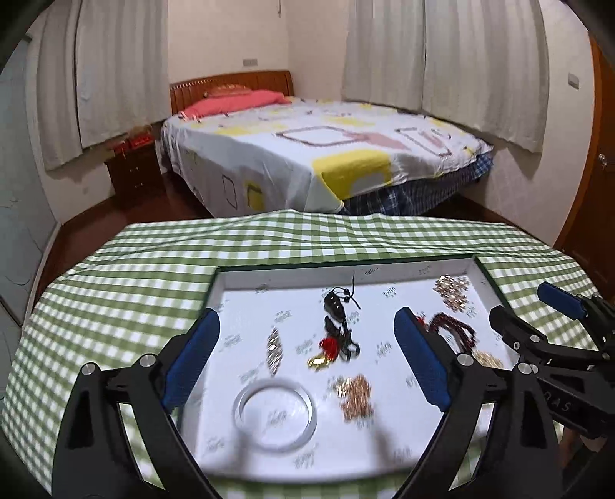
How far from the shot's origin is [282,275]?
26.3cm

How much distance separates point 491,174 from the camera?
3.870 ft

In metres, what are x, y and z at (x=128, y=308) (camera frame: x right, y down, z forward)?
(-0.238, 0.080, 0.240)

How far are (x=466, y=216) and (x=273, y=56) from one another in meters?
2.546

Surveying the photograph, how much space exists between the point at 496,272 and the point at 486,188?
4.712ft

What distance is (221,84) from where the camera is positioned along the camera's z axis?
1.827m

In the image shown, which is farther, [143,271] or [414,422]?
[143,271]

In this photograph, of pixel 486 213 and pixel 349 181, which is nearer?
pixel 349 181

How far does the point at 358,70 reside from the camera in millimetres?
1521

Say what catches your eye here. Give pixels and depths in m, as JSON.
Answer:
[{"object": "tray", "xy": [482, 276], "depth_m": 0.241}, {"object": "dark pendant", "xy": [333, 303], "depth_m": 0.242}]

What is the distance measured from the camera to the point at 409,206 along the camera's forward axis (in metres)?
0.644

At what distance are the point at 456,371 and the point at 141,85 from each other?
7.992 feet

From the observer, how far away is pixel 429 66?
3.638ft

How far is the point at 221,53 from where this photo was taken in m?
1.678

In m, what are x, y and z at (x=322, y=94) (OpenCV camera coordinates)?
(0.149, -1.576, 2.064)

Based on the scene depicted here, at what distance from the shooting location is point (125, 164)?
137.6cm

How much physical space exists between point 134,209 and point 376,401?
2079 mm

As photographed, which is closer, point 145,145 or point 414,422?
point 414,422
